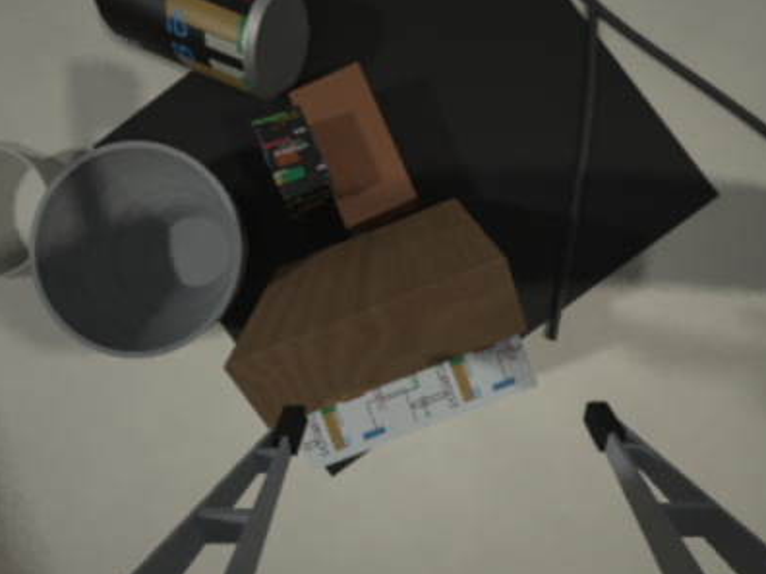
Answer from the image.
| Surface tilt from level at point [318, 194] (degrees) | 89 |
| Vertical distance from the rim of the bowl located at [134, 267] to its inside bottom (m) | 0.060 |
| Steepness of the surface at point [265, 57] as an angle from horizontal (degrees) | 90 |
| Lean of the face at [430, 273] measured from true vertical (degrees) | 25 |
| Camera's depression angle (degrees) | 81 |
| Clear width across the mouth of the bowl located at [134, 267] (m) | 0.126 |
